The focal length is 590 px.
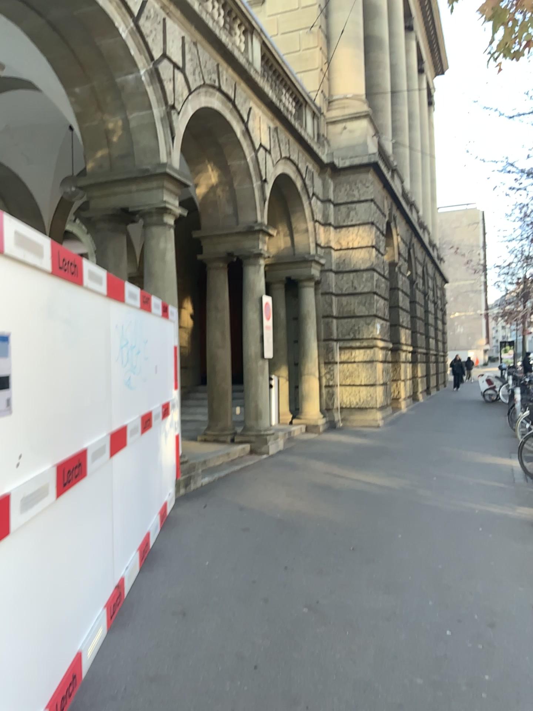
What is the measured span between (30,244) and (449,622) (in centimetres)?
303

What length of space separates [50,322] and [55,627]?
4.33ft

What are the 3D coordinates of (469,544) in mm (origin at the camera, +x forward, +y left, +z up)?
(4738, -1625, -1567)

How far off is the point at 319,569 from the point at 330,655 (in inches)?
45.9

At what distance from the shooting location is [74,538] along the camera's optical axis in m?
2.88

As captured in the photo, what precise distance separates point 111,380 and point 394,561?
247 centimetres

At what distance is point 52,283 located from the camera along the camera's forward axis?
2570mm

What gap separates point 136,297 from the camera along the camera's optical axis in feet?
15.5

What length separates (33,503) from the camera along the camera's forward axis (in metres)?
2.33

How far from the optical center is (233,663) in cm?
301

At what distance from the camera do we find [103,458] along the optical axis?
344 centimetres

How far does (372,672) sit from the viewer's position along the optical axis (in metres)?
2.94

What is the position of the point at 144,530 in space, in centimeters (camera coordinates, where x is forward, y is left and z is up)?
(474, 97, -146)

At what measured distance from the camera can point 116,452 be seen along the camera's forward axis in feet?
12.4

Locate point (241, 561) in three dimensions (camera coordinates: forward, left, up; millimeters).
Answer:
(4430, 178, -1590)

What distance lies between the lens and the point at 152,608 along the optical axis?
3660mm
